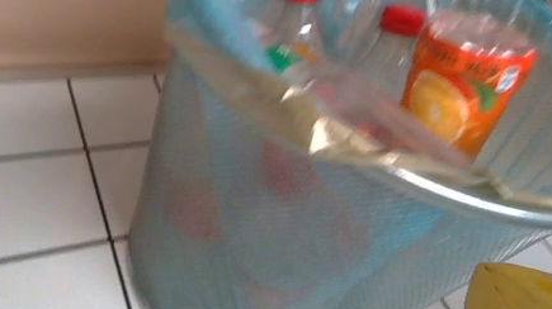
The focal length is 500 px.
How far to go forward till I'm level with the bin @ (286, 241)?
115 mm
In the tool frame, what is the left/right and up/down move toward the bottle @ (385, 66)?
right: 132 mm and down: 75 mm
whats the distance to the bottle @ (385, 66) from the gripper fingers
332 mm
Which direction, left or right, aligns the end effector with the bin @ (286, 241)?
right
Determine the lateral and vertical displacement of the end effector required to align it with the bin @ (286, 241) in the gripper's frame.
right: 33 mm and down: 92 mm
